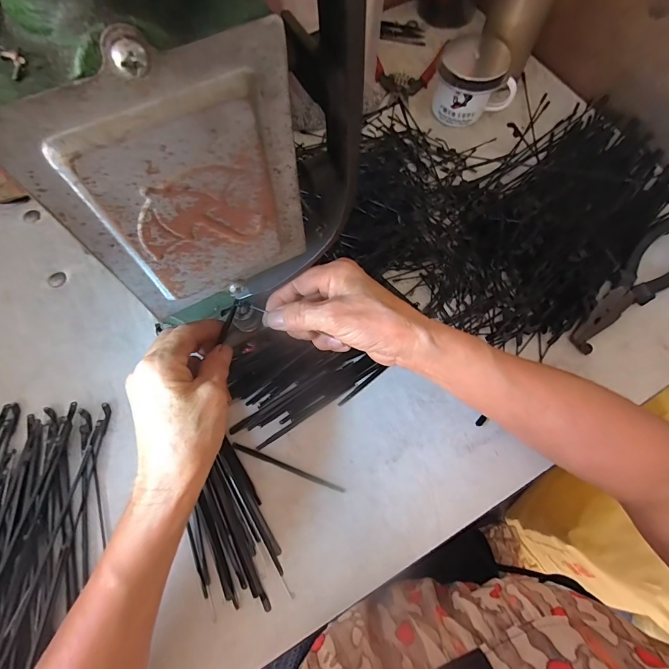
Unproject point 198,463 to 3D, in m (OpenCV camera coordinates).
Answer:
(-0.079, 0.075, 0.219)

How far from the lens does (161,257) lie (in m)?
0.16

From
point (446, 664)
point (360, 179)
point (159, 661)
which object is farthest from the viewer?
point (360, 179)

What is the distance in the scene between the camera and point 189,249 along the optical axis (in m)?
0.16

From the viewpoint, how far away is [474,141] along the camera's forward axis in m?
0.45

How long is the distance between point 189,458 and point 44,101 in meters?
0.18

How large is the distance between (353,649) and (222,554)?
4.49 inches

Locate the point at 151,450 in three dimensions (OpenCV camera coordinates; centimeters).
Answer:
(-10.5, 6.7, 21.6)

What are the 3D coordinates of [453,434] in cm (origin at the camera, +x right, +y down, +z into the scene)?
(10.2, 8.6, 32.4)

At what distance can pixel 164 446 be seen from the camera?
8.39 inches

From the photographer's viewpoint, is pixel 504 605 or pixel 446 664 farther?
pixel 504 605

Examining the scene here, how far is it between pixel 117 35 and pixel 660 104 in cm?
54.1

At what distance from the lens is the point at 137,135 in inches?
4.44

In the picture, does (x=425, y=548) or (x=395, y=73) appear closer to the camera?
(x=425, y=548)

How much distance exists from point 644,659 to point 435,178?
1.337 ft

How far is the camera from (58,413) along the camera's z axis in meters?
0.33

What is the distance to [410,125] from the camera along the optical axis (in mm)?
456

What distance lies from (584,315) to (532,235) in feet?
0.30

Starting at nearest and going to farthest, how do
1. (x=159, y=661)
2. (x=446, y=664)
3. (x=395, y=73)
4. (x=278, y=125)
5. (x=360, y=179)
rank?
(x=278, y=125), (x=446, y=664), (x=159, y=661), (x=360, y=179), (x=395, y=73)

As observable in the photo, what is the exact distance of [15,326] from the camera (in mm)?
365

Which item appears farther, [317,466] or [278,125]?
[317,466]

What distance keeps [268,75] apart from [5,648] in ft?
1.24

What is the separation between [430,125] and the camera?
1.481 ft
